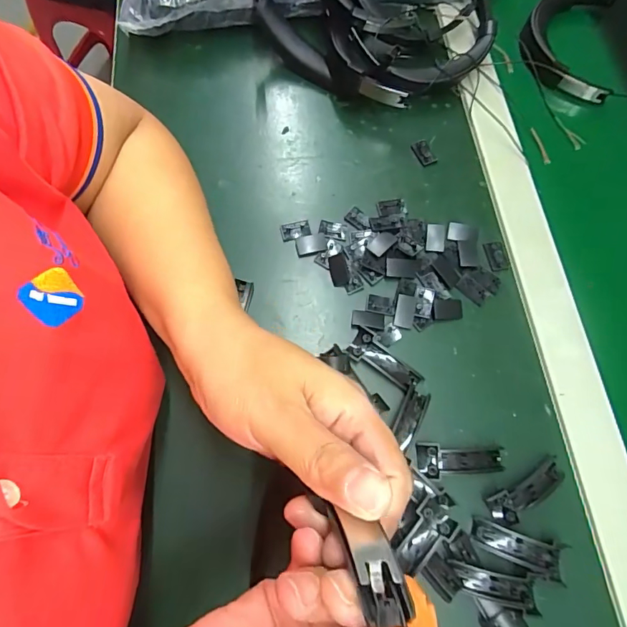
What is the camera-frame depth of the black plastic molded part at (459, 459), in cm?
31.5
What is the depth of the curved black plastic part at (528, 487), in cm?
30.7
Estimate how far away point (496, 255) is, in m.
0.379
